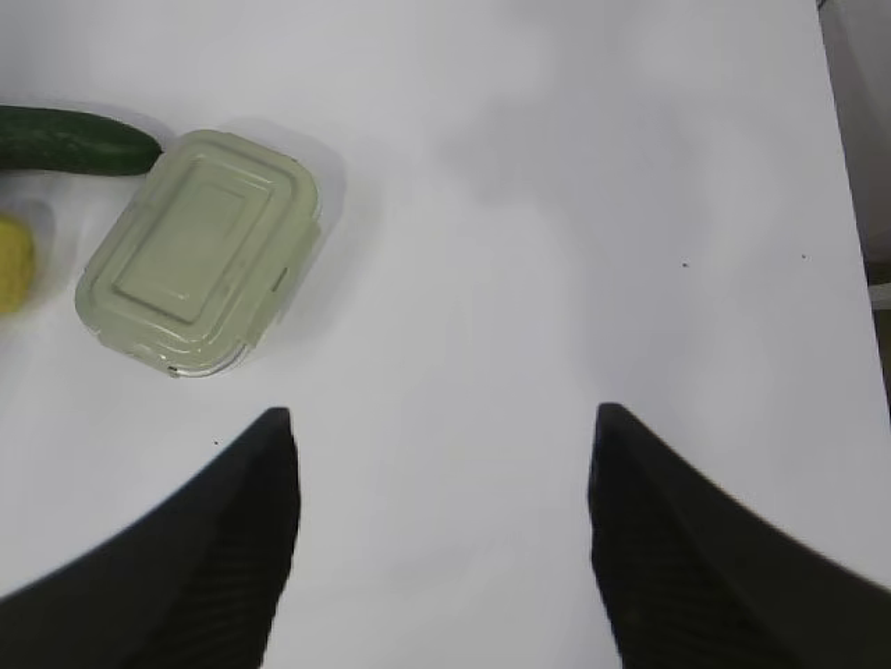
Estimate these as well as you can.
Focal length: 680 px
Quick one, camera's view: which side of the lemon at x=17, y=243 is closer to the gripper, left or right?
right
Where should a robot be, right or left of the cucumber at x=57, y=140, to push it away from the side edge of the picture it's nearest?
left
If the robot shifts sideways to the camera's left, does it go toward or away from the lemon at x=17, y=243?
toward
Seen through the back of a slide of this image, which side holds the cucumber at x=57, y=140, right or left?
right
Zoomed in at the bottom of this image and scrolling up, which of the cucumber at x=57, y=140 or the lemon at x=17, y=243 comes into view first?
the lemon
